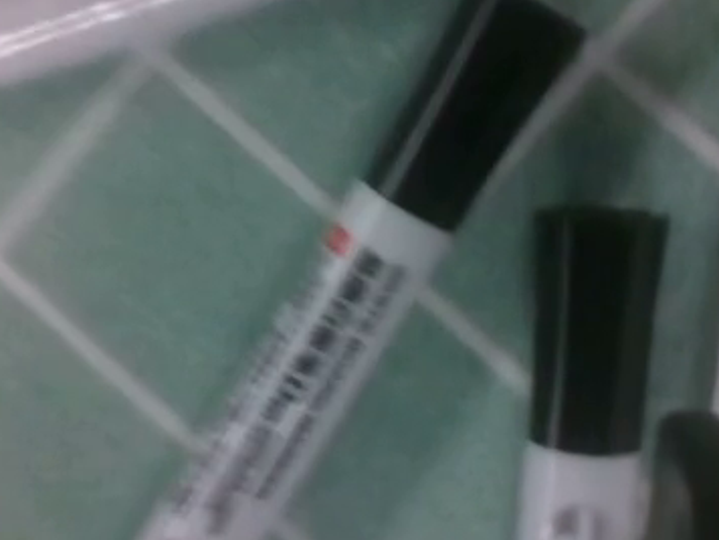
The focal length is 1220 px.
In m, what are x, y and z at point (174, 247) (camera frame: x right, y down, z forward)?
(-0.028, -0.003, 0.182)

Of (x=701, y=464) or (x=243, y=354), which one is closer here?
(x=701, y=464)

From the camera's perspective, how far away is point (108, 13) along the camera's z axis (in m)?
0.156

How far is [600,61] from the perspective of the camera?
17.1cm

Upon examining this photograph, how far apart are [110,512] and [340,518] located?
3.6 centimetres

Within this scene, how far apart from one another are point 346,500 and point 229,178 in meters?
0.051

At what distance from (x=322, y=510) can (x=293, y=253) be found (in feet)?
0.129

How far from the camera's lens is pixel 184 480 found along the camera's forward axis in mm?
175

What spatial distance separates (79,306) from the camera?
18.5cm

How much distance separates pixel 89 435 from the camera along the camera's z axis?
187 millimetres

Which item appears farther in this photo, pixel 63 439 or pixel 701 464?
pixel 63 439

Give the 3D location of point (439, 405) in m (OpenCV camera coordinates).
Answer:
(0.012, 0.020, 0.180)

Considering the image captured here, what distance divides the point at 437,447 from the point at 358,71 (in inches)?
2.22

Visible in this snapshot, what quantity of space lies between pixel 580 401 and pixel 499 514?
26 millimetres

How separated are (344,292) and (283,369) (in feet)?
0.046

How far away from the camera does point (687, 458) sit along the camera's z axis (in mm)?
103

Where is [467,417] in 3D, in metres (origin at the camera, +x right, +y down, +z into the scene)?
(0.016, 0.022, 0.179)

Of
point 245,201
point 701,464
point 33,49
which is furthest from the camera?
point 245,201

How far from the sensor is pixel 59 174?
184 mm

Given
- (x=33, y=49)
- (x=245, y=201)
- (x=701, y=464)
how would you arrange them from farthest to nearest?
(x=245, y=201)
(x=33, y=49)
(x=701, y=464)

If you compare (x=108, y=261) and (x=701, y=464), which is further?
(x=108, y=261)

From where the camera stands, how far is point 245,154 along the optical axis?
0.587 ft

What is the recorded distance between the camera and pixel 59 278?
0.185m
